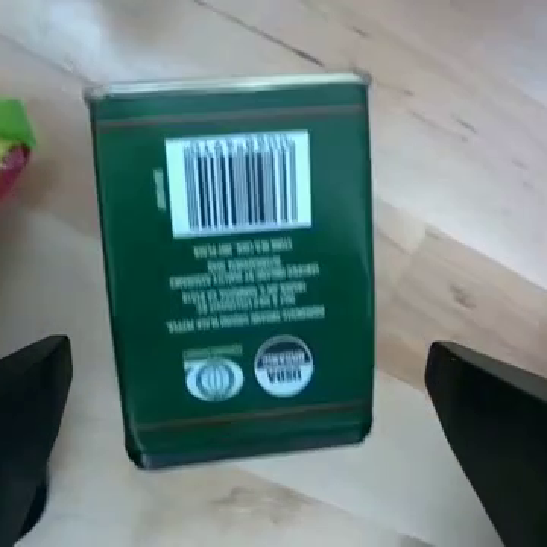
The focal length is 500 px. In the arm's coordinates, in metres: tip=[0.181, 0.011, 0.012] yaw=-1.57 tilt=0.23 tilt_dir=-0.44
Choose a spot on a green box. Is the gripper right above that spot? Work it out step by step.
Green box: at (236, 266)
Going straight down, the gripper lands at: (254, 358)
Gap right in the image ≈ -0.006 m
Gap up in the image ≈ 0.021 m
Image right, in the arm's axes = (cos(yaw), sin(yaw)) = (cos(-1.57), sin(-1.57)) = (0.001, -1.000)
Image up, in the arm's axes = (-sin(yaw), cos(yaw)) = (1.000, 0.001)
Move = gap right · image right + gap up · image up = -0.006 · (0.001, -1.000) + 0.021 · (1.000, 0.001) = (0.021, 0.006) m
Goal = tip + move = (0.181, 0.011) + (0.021, 0.006) = (0.202, 0.017) m
Distance to move = √(0.021² + 0.006²) = 0.022 m
Lined up (within 0.02 m)? 0.022 ≥ 0.02, so no
